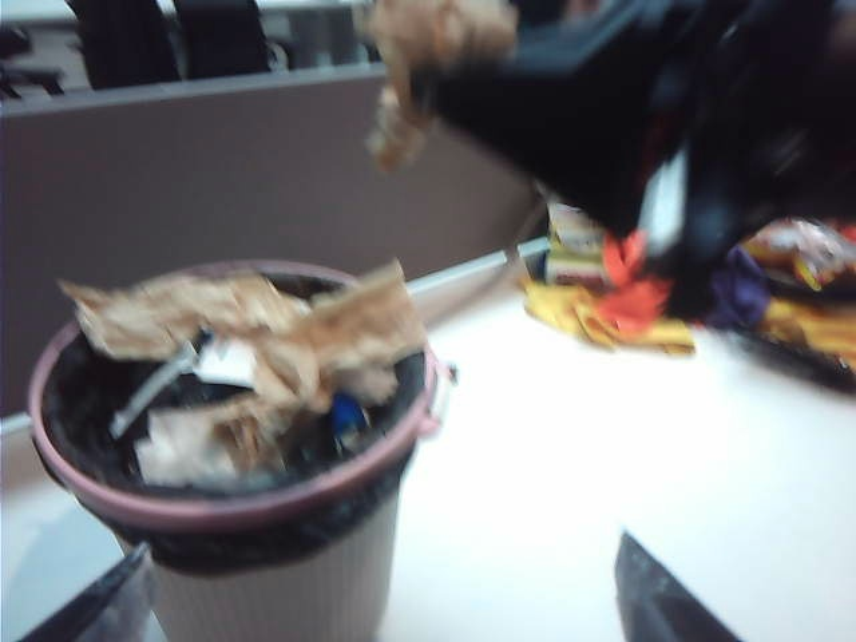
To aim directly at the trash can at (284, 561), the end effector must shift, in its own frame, down.
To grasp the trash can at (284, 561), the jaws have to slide left.
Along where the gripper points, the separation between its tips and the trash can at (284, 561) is 6 inches.
